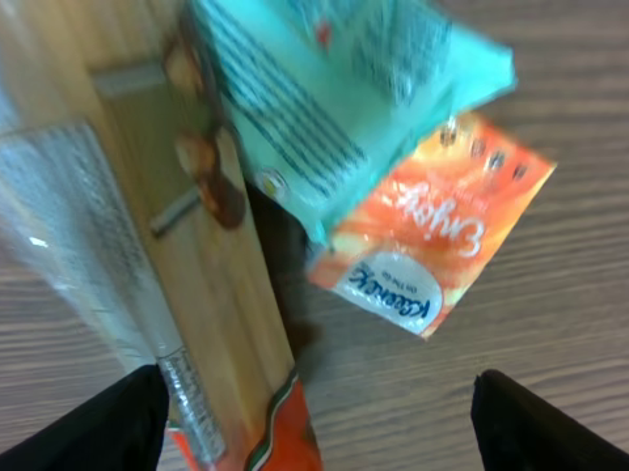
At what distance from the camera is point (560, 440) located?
0.202ft

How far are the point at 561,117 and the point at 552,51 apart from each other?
0.026 meters

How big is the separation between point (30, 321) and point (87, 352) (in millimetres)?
25

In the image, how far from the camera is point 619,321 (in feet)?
0.702

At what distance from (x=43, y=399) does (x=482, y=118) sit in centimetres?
22.2

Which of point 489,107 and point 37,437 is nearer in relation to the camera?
point 37,437

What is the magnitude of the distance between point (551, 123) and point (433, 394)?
0.467ft

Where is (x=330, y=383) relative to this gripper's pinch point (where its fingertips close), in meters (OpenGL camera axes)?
(0.006, -0.038, -0.114)

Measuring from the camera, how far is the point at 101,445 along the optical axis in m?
0.069

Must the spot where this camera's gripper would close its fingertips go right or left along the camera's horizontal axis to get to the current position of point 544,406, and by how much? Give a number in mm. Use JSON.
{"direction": "right", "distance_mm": 38}

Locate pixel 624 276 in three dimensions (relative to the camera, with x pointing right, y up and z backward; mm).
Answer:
(150, -20, -202)

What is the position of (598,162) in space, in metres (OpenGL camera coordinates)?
(0.119, 0.030, -0.174)

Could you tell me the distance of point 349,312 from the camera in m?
0.191

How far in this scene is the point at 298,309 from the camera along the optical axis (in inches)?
7.36

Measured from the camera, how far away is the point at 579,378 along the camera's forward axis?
228 mm

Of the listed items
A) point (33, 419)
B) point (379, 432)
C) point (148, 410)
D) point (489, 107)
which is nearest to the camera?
point (148, 410)

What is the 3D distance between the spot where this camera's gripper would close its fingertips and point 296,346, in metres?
0.102

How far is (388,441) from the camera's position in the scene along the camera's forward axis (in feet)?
0.759

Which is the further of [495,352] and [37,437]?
[495,352]

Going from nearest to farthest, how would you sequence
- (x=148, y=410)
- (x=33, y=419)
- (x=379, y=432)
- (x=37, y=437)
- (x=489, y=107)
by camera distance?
1. (x=37, y=437)
2. (x=148, y=410)
3. (x=489, y=107)
4. (x=33, y=419)
5. (x=379, y=432)

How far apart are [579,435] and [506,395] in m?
0.016

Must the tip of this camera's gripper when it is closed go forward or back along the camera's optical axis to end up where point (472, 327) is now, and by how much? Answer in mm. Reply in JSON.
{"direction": "forward", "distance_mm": 109}

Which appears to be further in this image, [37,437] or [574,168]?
[574,168]

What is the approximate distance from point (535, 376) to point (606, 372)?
0.142 ft

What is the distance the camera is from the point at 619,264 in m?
0.198

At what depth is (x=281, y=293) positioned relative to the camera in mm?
183

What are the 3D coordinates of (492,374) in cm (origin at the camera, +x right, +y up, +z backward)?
(3.7, -2.9, -8.7)
